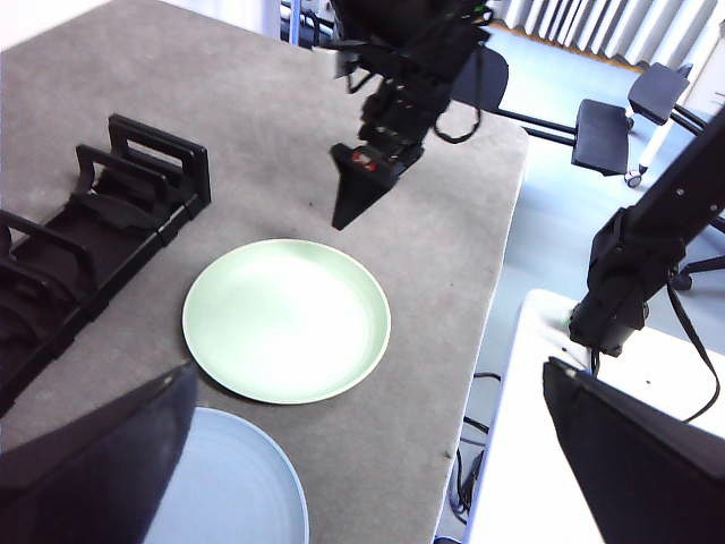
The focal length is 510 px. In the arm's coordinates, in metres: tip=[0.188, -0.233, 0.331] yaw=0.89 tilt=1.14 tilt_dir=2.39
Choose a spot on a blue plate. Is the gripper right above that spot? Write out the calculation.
Blue plate: at (227, 489)
Spot straight below the gripper: below the image
Gap right in the image ≈ -0.075 m
Gap up in the image ≈ 0.090 m
Image right, in the arm's axes = (cos(yaw), sin(yaw)) = (cos(0.89), sin(0.89)) = (0.629, 0.777)
Image up, in the arm's axes = (-sin(yaw), cos(yaw)) = (-0.777, 0.629)
Move = gap right × image right + gap up × image up = -0.075 × (0.629, 0.777) + 0.090 × (-0.777, 0.629) = (-0.117, -0.002) m
New position = tip + move = (0.188, -0.233) + (-0.117, -0.002) = (0.071, -0.235) m
Distance to move = √((-0.117)² + (-0.002)²) = 0.117 m
Lined up (within 0.02 m)? 0.117 ≥ 0.02, so no
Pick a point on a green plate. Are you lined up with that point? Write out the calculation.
Green plate: at (286, 320)
Spot straight below the gripper: below the image
Gap right in the image ≈ -0.048 m
Gap up in the image ≈ 0.260 m
Image right, in the arm's axes = (cos(yaw), sin(yaw)) = (cos(0.89), sin(0.89)) = (0.629, 0.777)
Image up, in the arm's axes = (-sin(yaw), cos(yaw)) = (-0.777, 0.629)
Move = gap right × image right + gap up × image up = -0.048 × (0.629, 0.777) + 0.260 × (-0.777, 0.629) = (-0.232, 0.126) m
New position = tip + move = (0.188, -0.233) + (-0.232, 0.126) = (-0.044, -0.107) m
Distance to move = √((-0.232)² + 0.126²) = 0.264 m
Lined up (within 0.02 m)? 0.264 ≥ 0.02, so no
